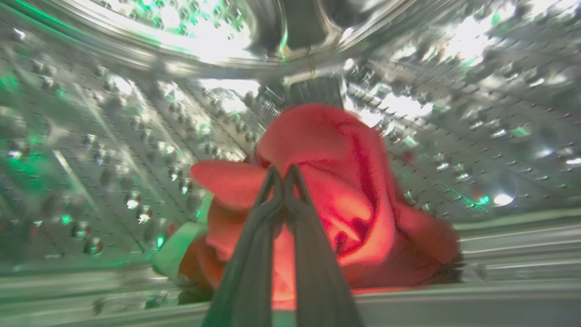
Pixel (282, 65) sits 32.9cm from the camera.
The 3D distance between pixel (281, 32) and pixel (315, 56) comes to 6.0cm.
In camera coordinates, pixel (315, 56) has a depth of 32.3cm.
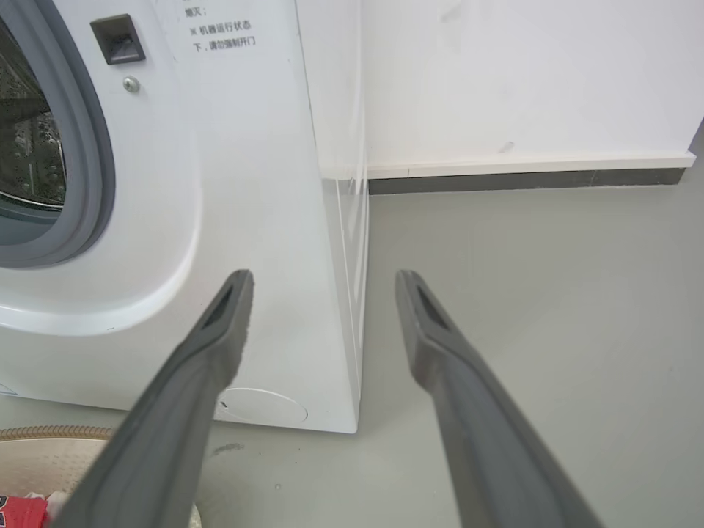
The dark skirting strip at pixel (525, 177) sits 84.5cm from the camera.
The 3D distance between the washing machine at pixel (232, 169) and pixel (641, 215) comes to 86.9cm.
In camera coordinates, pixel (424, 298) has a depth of 9.7cm.
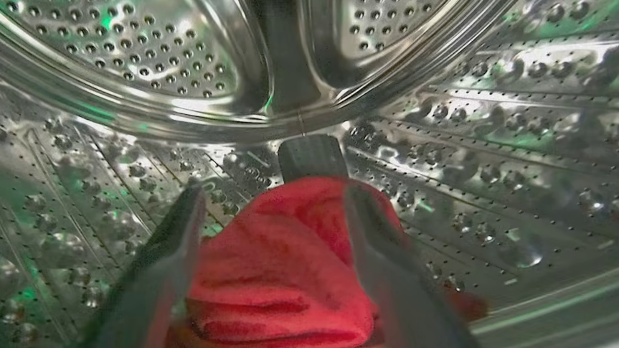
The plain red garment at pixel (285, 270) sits 19.9cm from the camera.
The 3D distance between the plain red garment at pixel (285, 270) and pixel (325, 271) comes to 2.3cm.
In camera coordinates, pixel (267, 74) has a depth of 37.3cm.
